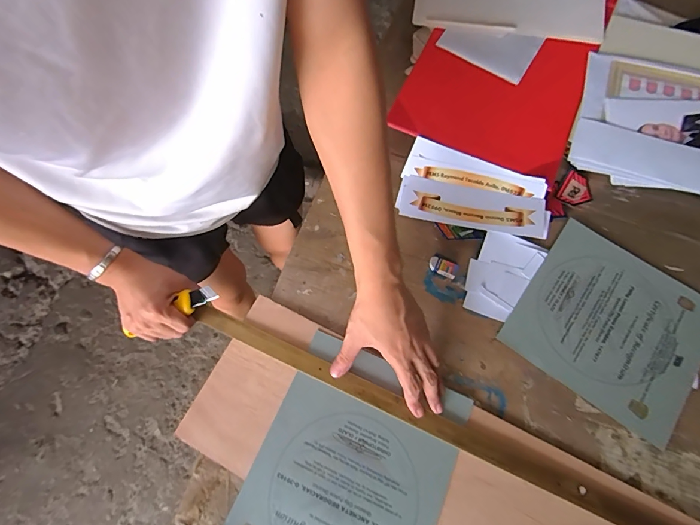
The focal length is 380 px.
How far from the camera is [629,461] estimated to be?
0.445 m

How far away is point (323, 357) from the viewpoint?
484 millimetres

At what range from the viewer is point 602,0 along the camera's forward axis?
2.129 ft

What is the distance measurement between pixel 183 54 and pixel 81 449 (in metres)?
1.320

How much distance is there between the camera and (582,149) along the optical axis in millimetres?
579

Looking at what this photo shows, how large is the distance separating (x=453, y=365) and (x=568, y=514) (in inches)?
7.70

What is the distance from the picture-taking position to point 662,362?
48.3 cm

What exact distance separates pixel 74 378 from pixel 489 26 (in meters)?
1.474

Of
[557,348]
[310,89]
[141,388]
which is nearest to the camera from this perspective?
[310,89]

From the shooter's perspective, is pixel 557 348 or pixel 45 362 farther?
pixel 45 362

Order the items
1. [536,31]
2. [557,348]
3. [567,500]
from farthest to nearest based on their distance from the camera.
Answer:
1. [536,31]
2. [557,348]
3. [567,500]

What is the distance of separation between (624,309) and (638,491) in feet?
0.706

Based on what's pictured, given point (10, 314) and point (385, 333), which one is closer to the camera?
point (385, 333)

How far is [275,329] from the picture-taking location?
1.650 feet

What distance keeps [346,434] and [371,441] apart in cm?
3.1

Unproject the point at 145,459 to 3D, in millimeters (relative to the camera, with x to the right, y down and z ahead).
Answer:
(-612, 591, 1134)

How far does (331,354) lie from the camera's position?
1.591ft

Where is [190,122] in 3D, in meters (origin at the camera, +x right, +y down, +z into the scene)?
(-0.144, -0.127, 0.343)

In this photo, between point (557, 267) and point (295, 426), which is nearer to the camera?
point (295, 426)

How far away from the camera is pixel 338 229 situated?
55.9 centimetres

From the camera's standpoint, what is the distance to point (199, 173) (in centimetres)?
38.2

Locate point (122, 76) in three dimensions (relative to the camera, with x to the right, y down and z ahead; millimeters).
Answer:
(-151, -124, 251)

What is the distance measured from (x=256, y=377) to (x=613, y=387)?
44.9cm
